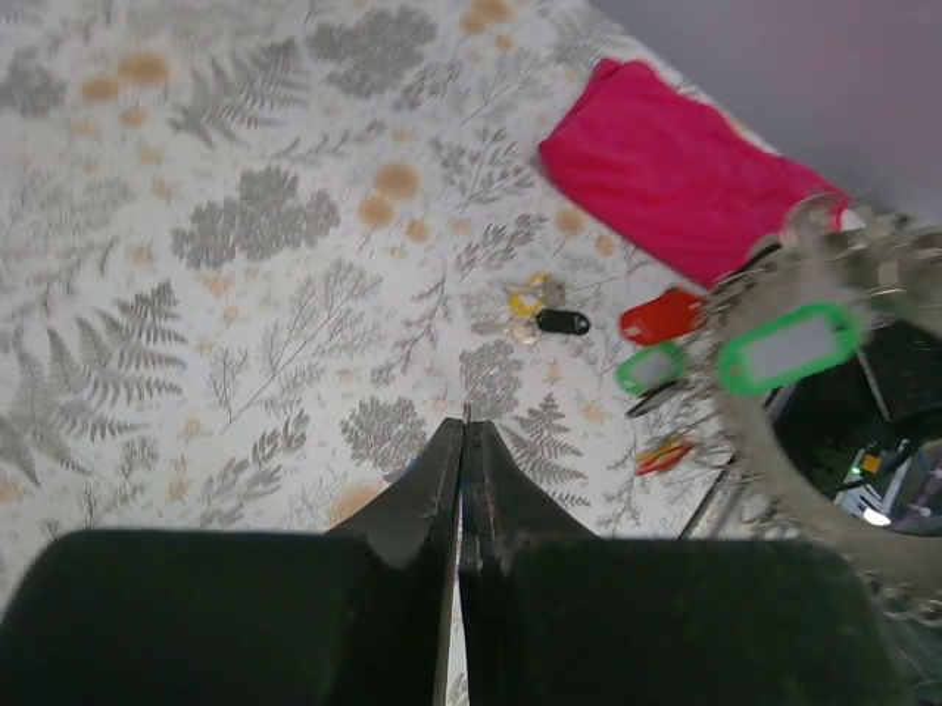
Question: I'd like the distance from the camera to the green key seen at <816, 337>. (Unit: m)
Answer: The camera is 0.179 m from the green key seen at <816, 337>.

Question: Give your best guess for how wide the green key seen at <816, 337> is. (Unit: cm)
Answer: Maybe 2.1 cm.

